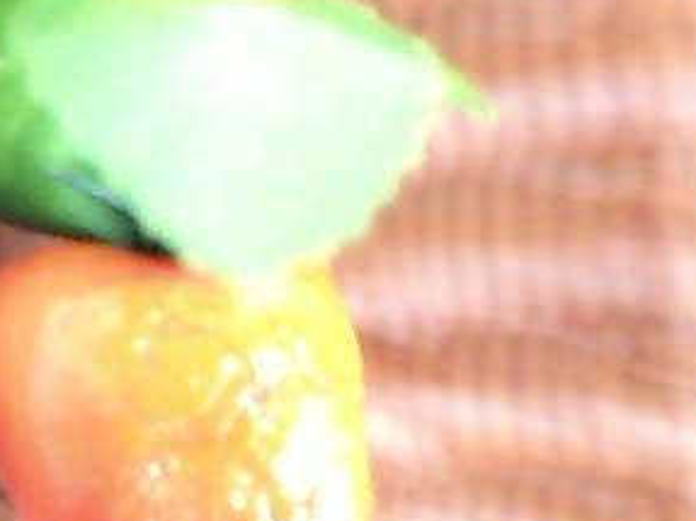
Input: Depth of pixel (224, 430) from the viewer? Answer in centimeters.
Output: 9.1 cm or so.
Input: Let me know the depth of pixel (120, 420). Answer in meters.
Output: I'd say 0.089 m.
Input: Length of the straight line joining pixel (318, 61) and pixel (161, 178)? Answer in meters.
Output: Roughly 0.017 m.
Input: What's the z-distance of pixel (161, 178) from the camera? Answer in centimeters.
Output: 9.1 cm from the camera.
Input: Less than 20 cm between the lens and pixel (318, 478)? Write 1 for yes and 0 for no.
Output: 1
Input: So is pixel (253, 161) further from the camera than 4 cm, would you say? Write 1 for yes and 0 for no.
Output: 1
